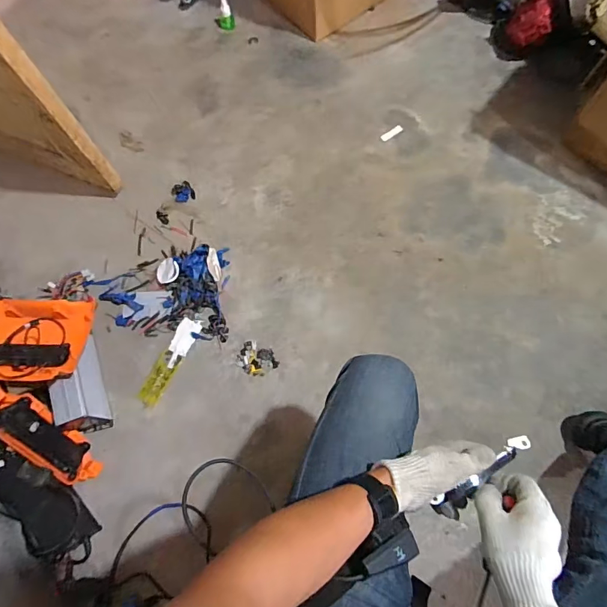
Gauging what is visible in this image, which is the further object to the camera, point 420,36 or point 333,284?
point 420,36

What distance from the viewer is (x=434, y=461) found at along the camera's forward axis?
1.552ft

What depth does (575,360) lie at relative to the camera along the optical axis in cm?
96.1

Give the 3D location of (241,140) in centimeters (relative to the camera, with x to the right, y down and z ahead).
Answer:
(-17.1, -45.8, 121.2)

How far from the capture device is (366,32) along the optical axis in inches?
53.58

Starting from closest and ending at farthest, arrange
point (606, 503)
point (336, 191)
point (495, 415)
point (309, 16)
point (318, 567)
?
1. point (318, 567)
2. point (606, 503)
3. point (495, 415)
4. point (336, 191)
5. point (309, 16)

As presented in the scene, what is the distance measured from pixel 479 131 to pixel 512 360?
654 millimetres

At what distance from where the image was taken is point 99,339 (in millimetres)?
1034

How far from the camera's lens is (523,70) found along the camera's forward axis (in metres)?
1.191

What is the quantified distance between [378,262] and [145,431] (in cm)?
69.0

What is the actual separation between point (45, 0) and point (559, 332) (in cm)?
179.4

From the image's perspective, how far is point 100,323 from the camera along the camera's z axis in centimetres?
104.8

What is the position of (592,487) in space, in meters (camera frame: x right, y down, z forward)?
(0.530, 0.337, 0.722)

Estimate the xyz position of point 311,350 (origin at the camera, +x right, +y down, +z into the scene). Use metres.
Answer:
(0.020, 0.115, 1.006)

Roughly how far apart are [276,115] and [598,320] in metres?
1.007

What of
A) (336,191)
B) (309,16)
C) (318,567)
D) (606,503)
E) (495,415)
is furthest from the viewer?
(309,16)

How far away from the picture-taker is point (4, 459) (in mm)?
877

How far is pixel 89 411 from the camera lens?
0.889 metres

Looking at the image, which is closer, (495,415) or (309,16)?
(495,415)

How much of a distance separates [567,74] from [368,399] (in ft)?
3.651

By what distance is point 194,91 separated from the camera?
4.203 feet

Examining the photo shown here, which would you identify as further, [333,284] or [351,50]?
[351,50]

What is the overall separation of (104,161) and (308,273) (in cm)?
57.7
